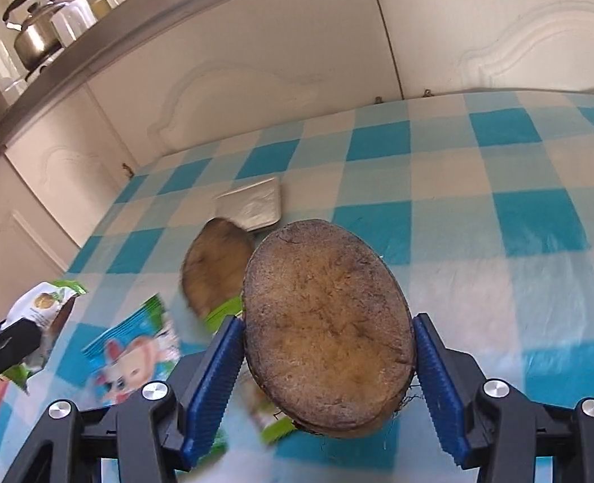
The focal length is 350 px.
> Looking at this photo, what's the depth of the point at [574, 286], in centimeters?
13.7 cm
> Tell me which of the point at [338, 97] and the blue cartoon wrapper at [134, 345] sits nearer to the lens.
the blue cartoon wrapper at [134, 345]
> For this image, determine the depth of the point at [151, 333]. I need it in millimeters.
211 mm
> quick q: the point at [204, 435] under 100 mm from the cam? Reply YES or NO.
YES
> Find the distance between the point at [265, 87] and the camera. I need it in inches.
14.1 in
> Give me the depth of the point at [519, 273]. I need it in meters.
0.157 m
